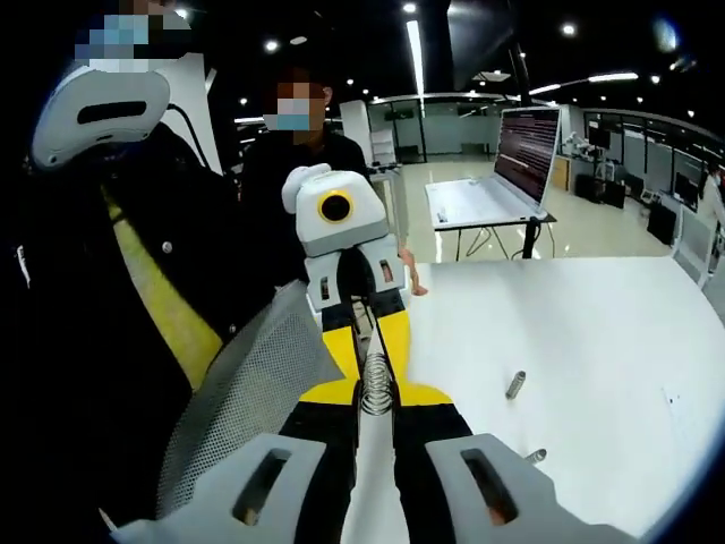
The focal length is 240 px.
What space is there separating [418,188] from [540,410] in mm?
4233

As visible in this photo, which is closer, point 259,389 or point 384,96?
point 259,389

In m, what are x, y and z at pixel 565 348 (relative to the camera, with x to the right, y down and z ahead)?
(0.336, 0.127, 0.302)

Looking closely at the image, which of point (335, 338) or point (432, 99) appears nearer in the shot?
point (335, 338)

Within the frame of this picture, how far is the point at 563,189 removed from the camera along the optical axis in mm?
3317

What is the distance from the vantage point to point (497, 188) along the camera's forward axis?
0.58 m

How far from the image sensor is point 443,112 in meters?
4.48

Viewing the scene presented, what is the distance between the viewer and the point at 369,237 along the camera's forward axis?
0.21 metres

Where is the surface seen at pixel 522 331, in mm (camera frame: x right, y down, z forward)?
(269, 100, 361)

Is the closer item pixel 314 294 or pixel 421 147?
pixel 314 294

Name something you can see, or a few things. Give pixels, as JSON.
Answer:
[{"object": "short metal stub", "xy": [532, 456]}]

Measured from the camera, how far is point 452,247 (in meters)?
2.25

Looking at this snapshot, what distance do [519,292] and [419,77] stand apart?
5547mm

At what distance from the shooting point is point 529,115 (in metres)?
0.39

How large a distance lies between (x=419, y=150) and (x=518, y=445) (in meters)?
5.97

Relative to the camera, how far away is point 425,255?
221.2cm

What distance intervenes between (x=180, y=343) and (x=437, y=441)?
0.655ft

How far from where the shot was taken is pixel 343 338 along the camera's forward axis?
0.501ft
